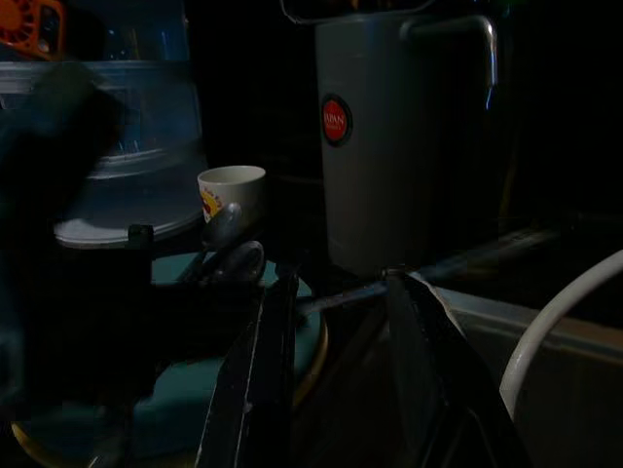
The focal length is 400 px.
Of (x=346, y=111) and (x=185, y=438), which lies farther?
(x=346, y=111)

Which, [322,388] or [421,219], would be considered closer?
[322,388]

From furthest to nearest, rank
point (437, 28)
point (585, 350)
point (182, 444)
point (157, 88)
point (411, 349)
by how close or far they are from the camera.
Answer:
point (157, 88)
point (585, 350)
point (437, 28)
point (182, 444)
point (411, 349)

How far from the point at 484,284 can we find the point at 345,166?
19.3 centimetres

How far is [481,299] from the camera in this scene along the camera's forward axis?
1.310ft

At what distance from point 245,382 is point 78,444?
0.20 metres

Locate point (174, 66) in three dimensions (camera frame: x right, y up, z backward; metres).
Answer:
(-0.171, 0.201, -0.500)

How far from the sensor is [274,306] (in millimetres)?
88

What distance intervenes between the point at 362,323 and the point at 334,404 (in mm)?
87

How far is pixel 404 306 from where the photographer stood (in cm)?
9.2

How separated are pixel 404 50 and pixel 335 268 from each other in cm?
23.2

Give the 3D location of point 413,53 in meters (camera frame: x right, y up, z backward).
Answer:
(0.086, 0.142, -0.325)

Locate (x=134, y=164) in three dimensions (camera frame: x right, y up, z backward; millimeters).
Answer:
(-215, 75, -486)

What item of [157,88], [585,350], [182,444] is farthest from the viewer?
[157,88]

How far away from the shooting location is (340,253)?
1.420ft

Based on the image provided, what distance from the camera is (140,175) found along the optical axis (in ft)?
1.62

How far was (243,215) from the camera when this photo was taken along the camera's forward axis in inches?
19.14

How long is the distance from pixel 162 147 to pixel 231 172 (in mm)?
92

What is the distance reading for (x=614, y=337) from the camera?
350mm

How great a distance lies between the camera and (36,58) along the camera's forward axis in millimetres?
414

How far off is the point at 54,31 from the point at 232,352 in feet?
1.51

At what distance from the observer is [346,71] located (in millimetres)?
348

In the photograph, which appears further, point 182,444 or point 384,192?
point 384,192
